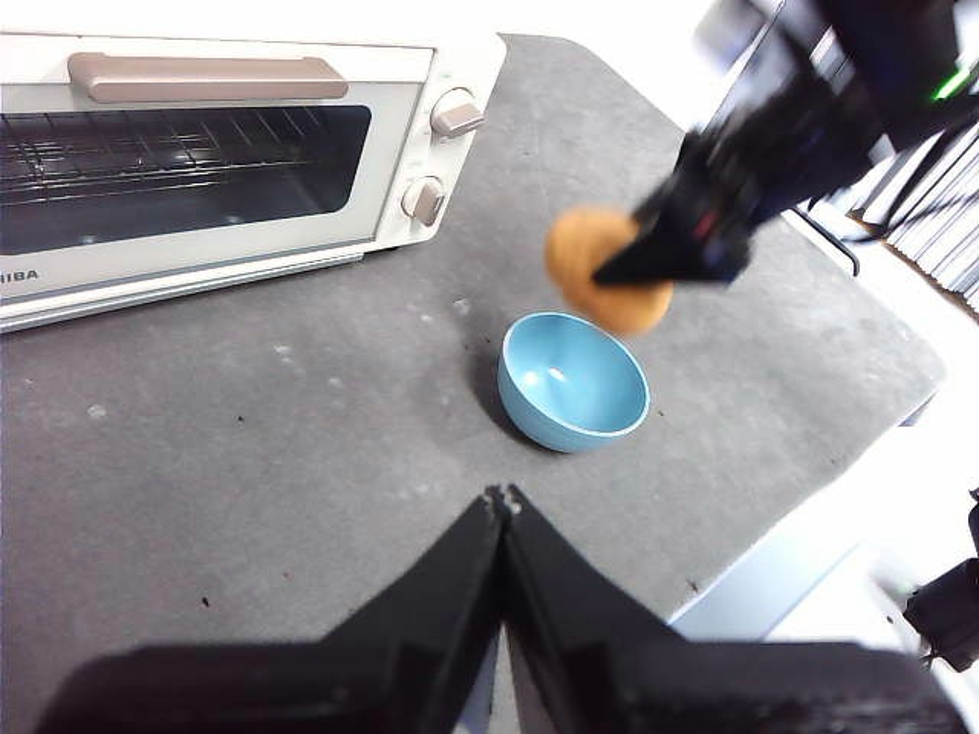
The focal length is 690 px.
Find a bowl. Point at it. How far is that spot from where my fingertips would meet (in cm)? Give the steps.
Where the fingertips would meet: at (506, 534), depth ≈ 12.3 cm
Bowl: at (572, 386), depth ≈ 56.8 cm
Forward = object depth - fingertip depth = 56.8 - 12.3 = 44.5 cm
Right of the fingertips ≈ 5.8 cm
Down from the fingertips ≈ -1.5 cm
Total distance = √(forward² + right² + down²) = √(44.5² + 5.8² + (-1.5)²) = 44.9 cm
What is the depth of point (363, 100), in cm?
44.5
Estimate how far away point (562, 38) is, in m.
1.167
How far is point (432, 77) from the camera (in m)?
0.464
